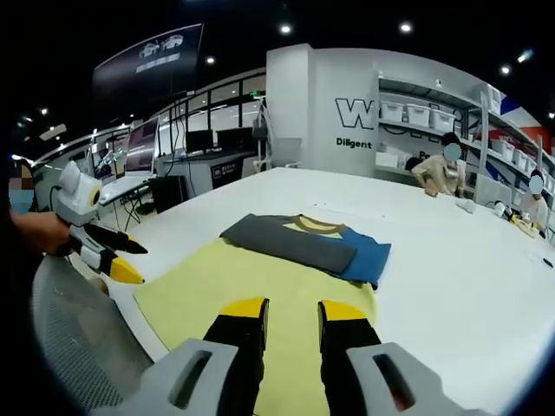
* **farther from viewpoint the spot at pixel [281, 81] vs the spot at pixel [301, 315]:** spot at pixel [281, 81]
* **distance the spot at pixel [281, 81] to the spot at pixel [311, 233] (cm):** 271.2
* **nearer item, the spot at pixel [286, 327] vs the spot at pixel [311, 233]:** spot at pixel [286, 327]
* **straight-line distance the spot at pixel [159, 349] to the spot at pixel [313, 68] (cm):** 315.0
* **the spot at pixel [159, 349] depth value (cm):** 14.9
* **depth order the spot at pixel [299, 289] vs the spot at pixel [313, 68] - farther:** spot at pixel [313, 68]
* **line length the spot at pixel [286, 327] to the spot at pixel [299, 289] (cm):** 7.5
